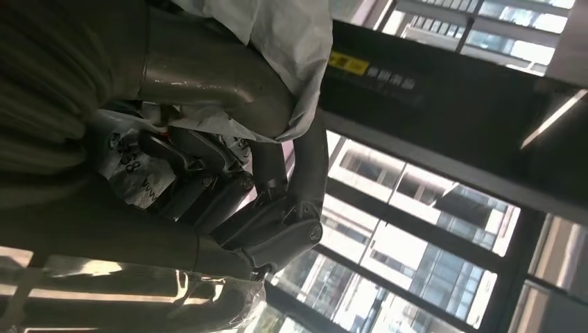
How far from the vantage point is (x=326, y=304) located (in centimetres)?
271.9

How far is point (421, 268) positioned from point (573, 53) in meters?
2.221

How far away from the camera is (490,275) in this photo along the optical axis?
2566 mm

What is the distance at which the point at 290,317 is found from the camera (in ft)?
8.823

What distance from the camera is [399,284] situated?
8.788 feet

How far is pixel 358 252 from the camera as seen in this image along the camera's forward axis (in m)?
2.864

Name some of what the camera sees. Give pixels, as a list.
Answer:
- package [278,32]

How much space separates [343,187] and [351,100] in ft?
9.261

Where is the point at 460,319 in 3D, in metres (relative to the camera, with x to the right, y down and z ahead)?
(1.386, 1.239, 2.453)

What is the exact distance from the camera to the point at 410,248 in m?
2.784

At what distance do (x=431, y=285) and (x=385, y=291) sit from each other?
0.401 metres

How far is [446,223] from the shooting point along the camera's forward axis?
2822mm

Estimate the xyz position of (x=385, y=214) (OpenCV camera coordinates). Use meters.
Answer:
(0.912, 0.441, 2.954)

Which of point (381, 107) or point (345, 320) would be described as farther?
point (345, 320)

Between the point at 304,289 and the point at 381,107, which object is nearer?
the point at 381,107

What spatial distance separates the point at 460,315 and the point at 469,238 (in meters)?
0.666

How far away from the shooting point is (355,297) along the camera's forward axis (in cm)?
269.9

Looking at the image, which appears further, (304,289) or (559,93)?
(304,289)
